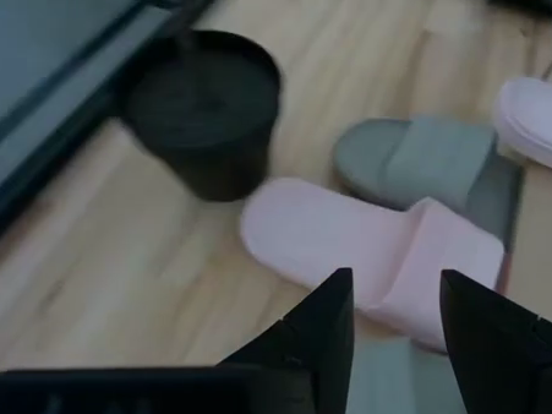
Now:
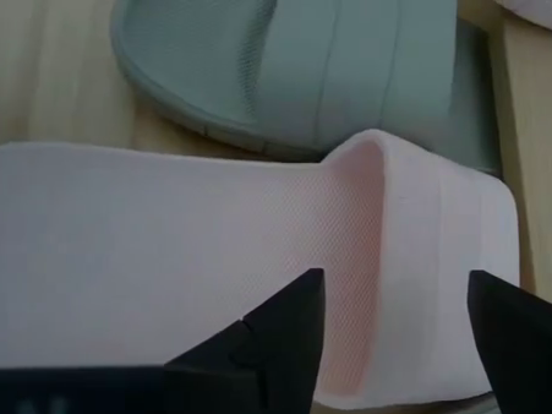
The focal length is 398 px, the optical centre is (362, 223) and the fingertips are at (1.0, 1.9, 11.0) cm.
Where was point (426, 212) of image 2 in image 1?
[441, 237]
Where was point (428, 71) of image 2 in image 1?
[463, 176]
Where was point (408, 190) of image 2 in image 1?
[434, 225]
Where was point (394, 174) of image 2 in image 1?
[429, 216]
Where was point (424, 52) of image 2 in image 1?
[463, 167]
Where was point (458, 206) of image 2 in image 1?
[461, 240]
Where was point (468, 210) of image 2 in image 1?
[467, 243]
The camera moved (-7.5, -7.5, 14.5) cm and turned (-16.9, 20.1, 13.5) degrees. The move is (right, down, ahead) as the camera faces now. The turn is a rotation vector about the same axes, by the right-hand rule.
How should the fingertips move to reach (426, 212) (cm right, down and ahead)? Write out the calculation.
Match in image 1: (441, 237)
Lens distortion: small
With the camera's turn undone = (441, 237) rotated by (16.9, -20.1, -13.5) degrees = (287, 115)
Disparity in x = 287 - 426 = -139 px
Pixels from centre = 287 - 362 = -75 px
Depth = (focal length * move right - pixels from centre * move ahead) / disparity = (398 * (-7.5) - (-75) * 14.5) / (-139) = (-2985 - (-1087.5)) / (-139) = -1897.5 / (-139) = 13.7 cm
Right of the camera = (x - centre x) * depth / focal length = (426 - 362) * 13.7 / 398 = 2.2 cm
Down from the camera = (y - centre y) * depth / focal length = (212 - 223) * 13.7 / 398 = -0.4 cm
Offset = (right, down, depth) - fingertips = (2.2, -0.4, 13.7) - (1.0, 1.9, 11.0) = (1.2, -2.3, 2.7) cm
Between the fingers? no
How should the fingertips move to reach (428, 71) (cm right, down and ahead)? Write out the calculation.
Match in image 1: (463, 176)
Lens distortion: small
With the camera's turn undone = (463, 176) rotated by (16.9, -20.1, -13.5) degrees = (295, 44)
Disparity in x = 295 - 428 = -133 px
Pixels from centre = 295 - 362 = -67 px
Depth = (focal length * move right - pixels from centre * move ahead) / disparity = (398 * (-7.5) - (-67) * 14.5) / (-133) = (-2985 - (-971.5)) / (-133) = -2013.5 / (-133) = 15.1 cm
Right of the camera = (x - centre x) * depth / focal length = (428 - 362) * 15.1 / 398 = 2.5 cm
Down from the camera = (y - centre y) * depth / focal length = (71 - 223) * 15.1 / 398 = -5.8 cm
Offset = (right, down, depth) - fingertips = (2.5, -5.8, 15.1) - (1.0, 1.9, 11.0) = (1.5, -7.7, 4.1) cm
Between the fingers? no
